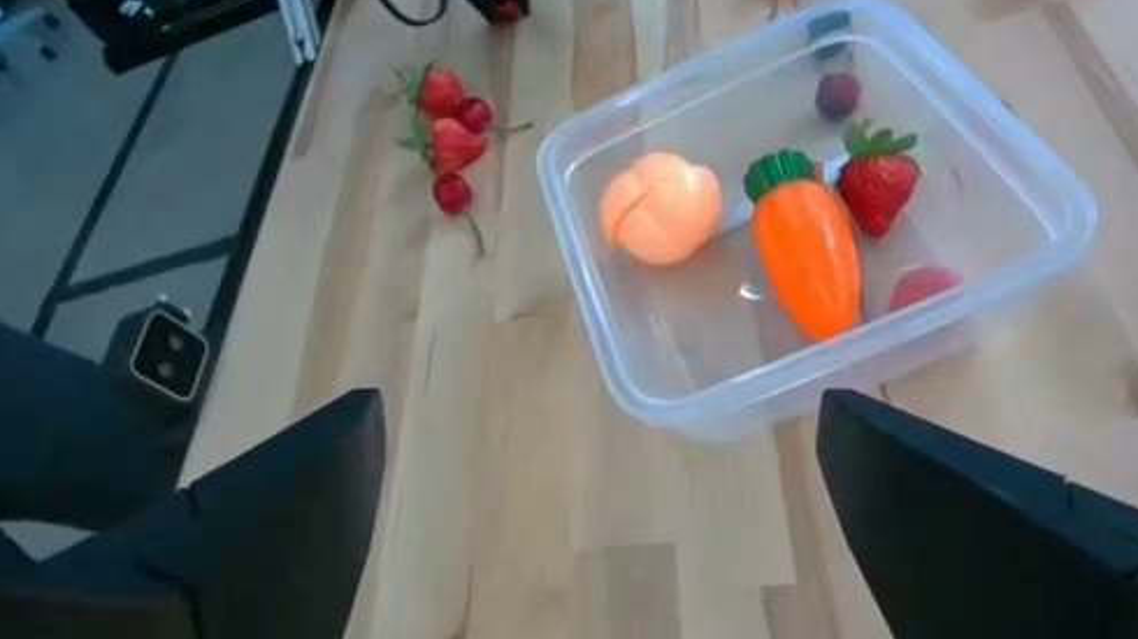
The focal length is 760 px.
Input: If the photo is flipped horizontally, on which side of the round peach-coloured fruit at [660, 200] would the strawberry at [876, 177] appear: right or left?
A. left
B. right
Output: A. left
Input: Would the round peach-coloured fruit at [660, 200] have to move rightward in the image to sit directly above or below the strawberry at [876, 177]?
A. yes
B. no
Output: A. yes
